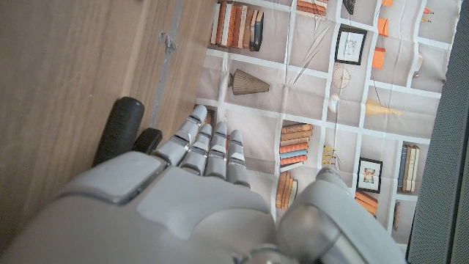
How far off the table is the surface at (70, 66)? Around 0.0 inches.
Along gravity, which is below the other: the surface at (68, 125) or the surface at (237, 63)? The surface at (68, 125).
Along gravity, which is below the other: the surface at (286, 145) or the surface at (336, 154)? The surface at (286, 145).
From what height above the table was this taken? Around 4.0 inches.
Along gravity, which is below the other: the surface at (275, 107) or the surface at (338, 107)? The surface at (275, 107).
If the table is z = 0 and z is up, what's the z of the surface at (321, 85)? Around 15.1 inches.
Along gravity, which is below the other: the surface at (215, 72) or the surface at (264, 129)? The surface at (215, 72).
